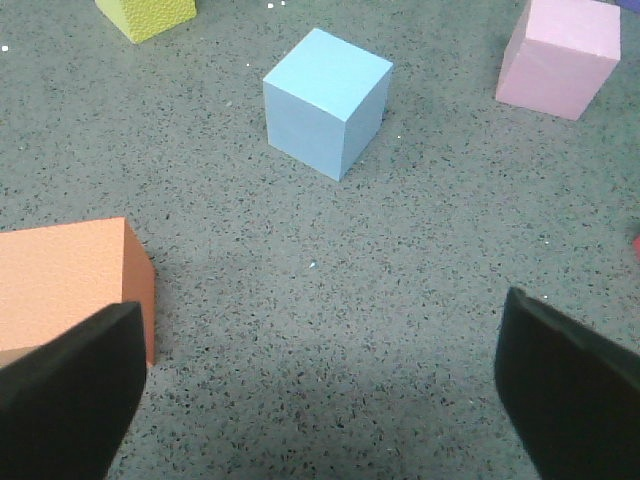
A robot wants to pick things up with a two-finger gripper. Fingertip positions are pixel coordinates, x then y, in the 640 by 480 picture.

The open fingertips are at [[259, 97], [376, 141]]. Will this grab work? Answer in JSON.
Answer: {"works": true}

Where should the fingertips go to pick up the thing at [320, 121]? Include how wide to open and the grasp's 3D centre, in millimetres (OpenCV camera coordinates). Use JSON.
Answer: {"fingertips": [[258, 110], [392, 106]], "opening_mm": 90, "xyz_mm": [4, -73, 329]}

